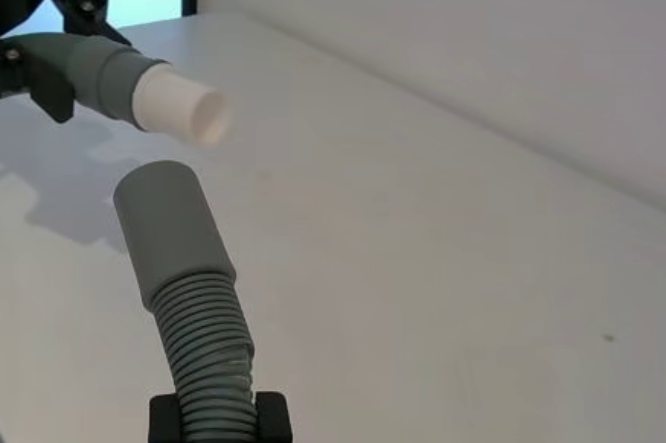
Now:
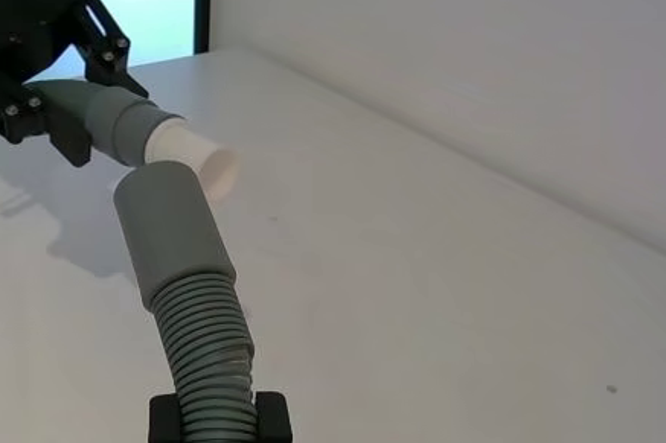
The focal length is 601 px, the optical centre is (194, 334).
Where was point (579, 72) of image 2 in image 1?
[582, 25]
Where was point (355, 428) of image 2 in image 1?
[353, 387]
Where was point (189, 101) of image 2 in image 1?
[177, 59]
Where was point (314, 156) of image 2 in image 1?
[308, 117]
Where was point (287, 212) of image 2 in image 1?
[280, 173]
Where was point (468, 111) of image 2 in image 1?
[466, 71]
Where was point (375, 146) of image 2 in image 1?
[370, 108]
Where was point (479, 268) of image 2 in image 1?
[477, 228]
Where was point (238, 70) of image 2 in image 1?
[229, 33]
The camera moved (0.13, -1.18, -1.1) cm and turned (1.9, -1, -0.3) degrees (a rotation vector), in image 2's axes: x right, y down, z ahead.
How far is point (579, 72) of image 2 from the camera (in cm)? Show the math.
In image 1: (582, 25)
Lens distortion: small
With the camera's turn undone = (582, 25) rotated by (-1.9, 1, 0.3) degrees = (592, 48)
Parallax in y = 48 − 72 = -24 px
Pixels from centre = 48 − 334 = -286 px
Depth = (focal length × move down − pixels from centre × move ahead) ÷ parallax = (601 × (-1.18) − (-286) × (-1.1)) ÷ (-24) = (-709.18 − 314.6) ÷ (-24) = -1023.78 ÷ (-24) = 42.7 cm
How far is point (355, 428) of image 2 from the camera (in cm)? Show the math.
In image 1: (353, 387)
Lens distortion: small
With the camera's turn undone = (353, 387) rotated by (-1.9, 1, 0.3) degrees = (365, 408)
Parallax in y = 408 − 428 = -20 px
Pixels from centre = 408 − 334 = 74 px
Depth = (focal length × move down − pixels from centre × move ahead) ÷ parallax = (601 × (-1.18) − 74 × (-1.1)) ÷ (-20) = (-709.18 − (-81.4)) ÷ (-20) = -627.78 ÷ (-20) = 31.4 cm
